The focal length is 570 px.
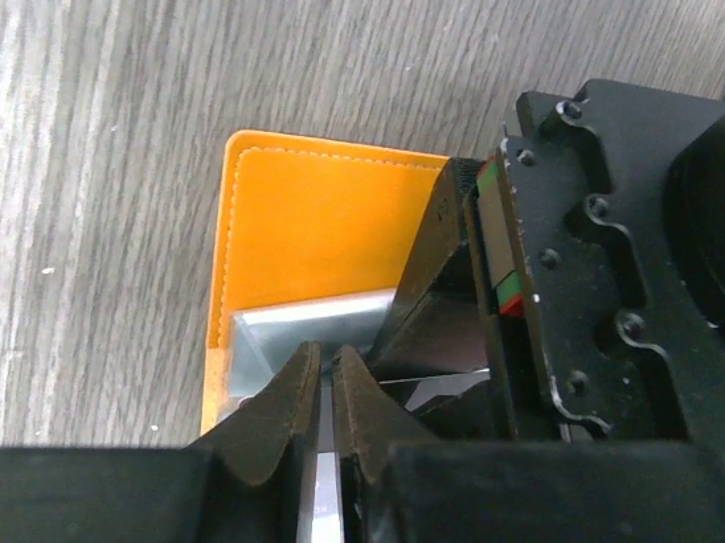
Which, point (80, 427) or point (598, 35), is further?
point (598, 35)

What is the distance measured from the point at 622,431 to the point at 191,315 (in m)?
0.107

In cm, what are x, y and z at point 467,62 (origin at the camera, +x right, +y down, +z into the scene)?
(2.8, -5.6, 15.5)

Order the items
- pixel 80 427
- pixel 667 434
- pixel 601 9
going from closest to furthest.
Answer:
pixel 667 434, pixel 80 427, pixel 601 9

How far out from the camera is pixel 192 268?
0.472ft

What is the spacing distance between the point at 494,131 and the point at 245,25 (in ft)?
0.248

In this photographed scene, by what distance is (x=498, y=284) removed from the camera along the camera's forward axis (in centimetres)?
9.8

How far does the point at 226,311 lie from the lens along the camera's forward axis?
15.0cm

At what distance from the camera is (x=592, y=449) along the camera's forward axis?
0.114ft

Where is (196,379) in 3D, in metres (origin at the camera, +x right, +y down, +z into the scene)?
(-0.046, 0.030, 0.155)

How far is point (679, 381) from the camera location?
0.080 metres

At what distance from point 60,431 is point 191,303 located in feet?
0.158

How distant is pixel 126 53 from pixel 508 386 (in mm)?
103

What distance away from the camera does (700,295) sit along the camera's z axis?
8.7 centimetres

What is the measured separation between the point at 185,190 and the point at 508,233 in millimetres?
79

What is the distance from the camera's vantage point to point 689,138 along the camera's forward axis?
107 millimetres

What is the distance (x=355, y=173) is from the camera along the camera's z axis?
15.1 cm

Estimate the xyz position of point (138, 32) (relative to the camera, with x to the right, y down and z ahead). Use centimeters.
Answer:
(-4.8, -5.1, 12.1)

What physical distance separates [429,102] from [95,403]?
0.119m

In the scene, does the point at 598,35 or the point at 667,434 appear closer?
the point at 667,434

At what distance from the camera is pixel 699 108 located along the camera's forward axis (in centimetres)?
11.1

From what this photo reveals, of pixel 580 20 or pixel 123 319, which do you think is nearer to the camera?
pixel 123 319

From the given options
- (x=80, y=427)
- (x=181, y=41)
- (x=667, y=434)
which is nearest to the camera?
(x=667, y=434)
